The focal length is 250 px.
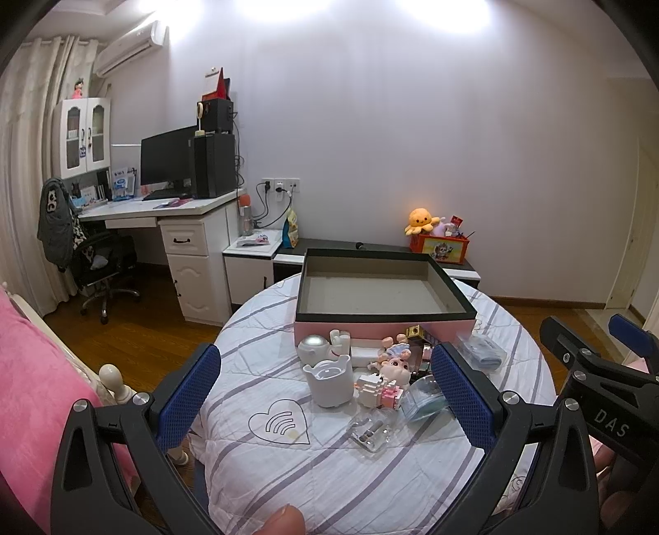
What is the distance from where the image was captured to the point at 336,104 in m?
1.274

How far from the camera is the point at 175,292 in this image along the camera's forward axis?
5.695 ft

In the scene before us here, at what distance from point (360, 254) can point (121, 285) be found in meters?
2.031

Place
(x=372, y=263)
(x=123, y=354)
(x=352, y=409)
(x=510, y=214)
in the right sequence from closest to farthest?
(x=352, y=409) → (x=372, y=263) → (x=123, y=354) → (x=510, y=214)

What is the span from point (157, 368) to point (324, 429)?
1276mm

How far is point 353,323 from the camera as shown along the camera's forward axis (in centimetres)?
34.1

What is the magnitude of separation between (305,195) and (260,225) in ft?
1.221

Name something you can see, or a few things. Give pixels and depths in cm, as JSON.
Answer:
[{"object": "white cup", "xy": [330, 377], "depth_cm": 25.6}]

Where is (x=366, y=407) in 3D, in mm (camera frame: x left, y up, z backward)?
(-50, -158, -262)

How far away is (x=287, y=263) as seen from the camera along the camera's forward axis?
4.464 feet

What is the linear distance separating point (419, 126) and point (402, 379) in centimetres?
149.0

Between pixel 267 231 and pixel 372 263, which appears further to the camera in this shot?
pixel 267 231

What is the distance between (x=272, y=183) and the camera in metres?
1.529

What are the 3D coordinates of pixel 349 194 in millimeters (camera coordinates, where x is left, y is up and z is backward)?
(-159, 478, -1516)

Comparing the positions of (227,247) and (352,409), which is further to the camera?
(227,247)

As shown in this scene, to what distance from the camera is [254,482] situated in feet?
0.567

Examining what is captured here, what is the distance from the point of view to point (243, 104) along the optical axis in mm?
1311

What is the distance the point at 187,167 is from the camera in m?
1.374
